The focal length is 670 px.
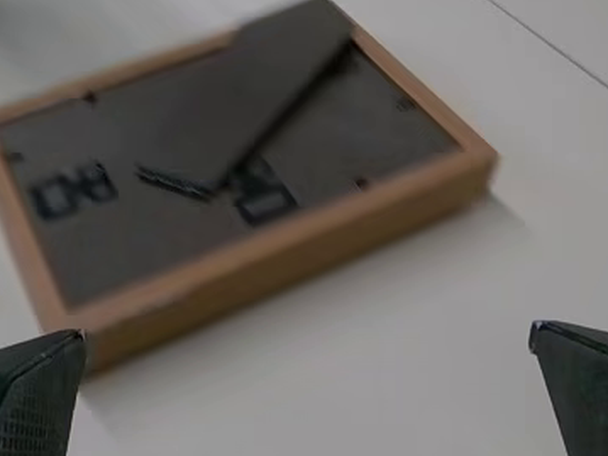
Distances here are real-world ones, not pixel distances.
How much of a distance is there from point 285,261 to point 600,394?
0.455ft

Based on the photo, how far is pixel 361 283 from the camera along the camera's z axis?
0.755 feet

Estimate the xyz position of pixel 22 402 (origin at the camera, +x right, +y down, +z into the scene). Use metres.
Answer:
(-0.032, 0.020, 0.072)

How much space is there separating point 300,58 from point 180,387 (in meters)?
0.144

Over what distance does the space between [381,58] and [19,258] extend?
0.528 feet

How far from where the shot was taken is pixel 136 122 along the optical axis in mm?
250

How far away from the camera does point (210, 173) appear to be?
0.231 metres

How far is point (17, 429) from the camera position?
0.229 feet

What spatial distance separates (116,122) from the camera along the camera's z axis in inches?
9.84

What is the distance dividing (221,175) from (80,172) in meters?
0.051

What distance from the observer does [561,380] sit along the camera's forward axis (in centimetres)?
9.9

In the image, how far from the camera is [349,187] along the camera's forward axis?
0.759 ft

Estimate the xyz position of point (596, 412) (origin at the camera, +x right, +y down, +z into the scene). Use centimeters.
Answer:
(3.8, 2.4, 8.8)

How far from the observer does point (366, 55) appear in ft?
0.920

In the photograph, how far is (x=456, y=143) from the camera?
0.248 meters

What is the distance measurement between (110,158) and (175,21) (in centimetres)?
13.2

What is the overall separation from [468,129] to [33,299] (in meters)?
0.162

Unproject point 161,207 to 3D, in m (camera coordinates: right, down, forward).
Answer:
(-0.048, -0.007, 0.223)
